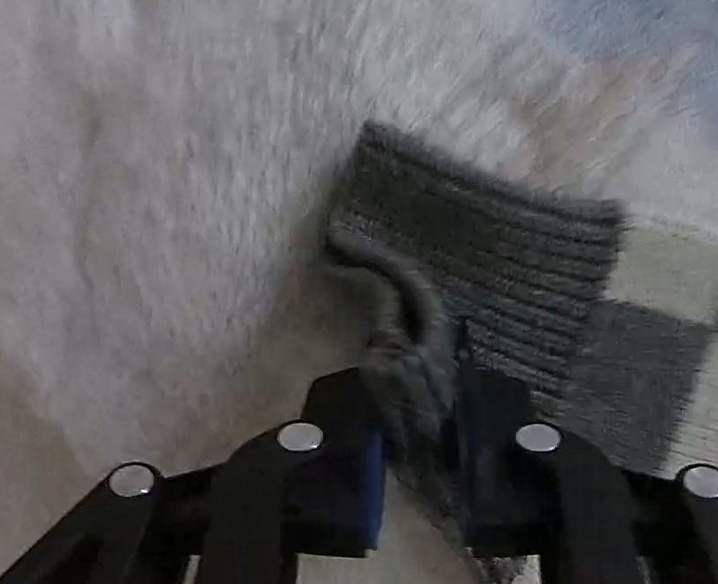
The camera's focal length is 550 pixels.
Tell me how far into the scene the grey ribbed cuff at pixel x=488, y=245 sits, measured from the camera.
1: 92.4cm
2: 46.7cm
3: 11.9cm
4: 23.6cm
3
Please report the distance between the lens and the spot at pixel x=715, y=486.
1: 3.7cm
2: 2.1cm
3: 6.6cm
4: 11.7cm
3
is the spot at pixel x=548, y=144 further away than 19cm from cam
1: No
2: Yes
1
What's the depth to the spot at pixel x=65, y=499?
1: 20.0cm
2: 9.9cm
3: 14.1cm
4: 28.4cm
3
Quick one: depth of the spot at pixel x=389, y=239?
1: 3.6cm
2: 12.3cm
3: 6.7cm
4: 2.0cm
2
Where along the depth axis is the spot at pixel x=402, y=184, counting from the camera?
1: 4.9cm
2: 3.1cm
3: 7.7cm
4: 12.3cm
4
Say the depth of the spot at pixel x=364, y=102.
1: 12.9cm
2: 6.8cm
1
